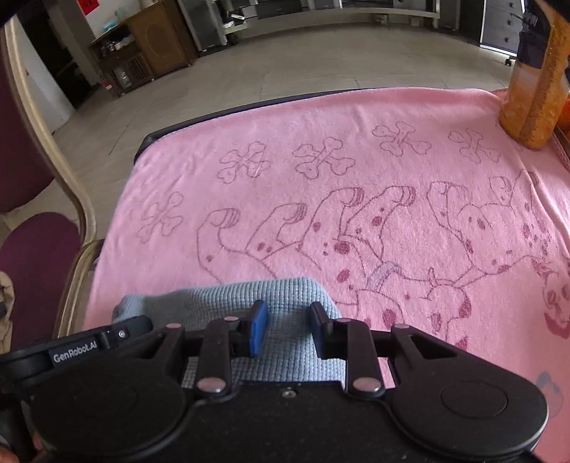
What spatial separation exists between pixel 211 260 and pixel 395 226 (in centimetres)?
17.3

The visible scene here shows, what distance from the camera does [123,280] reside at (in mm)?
257

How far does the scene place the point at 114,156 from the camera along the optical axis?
1.186 m

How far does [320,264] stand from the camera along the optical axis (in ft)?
0.727

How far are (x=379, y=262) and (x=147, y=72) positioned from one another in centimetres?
224.4

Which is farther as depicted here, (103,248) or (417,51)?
(417,51)

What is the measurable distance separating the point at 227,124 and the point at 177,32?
181.4 cm

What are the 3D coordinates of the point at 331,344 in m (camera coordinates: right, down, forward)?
(0.015, 0.037, 0.096)

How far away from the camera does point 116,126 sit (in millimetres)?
1393

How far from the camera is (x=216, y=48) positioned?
1.565m

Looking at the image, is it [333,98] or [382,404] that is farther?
[333,98]

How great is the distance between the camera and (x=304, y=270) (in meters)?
0.222

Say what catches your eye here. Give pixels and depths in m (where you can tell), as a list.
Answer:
- pink towel (356, 177): 0.257 m
- orange-filled container (531, 88)

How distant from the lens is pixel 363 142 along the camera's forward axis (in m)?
0.280

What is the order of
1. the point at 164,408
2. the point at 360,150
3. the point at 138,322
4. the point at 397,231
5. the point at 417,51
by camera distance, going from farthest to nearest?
the point at 417,51 → the point at 360,150 → the point at 397,231 → the point at 138,322 → the point at 164,408

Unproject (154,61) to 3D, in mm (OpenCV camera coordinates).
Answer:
(-1036, -1398, 1448)

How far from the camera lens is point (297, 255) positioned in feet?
0.753

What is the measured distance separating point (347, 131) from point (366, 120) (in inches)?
1.31
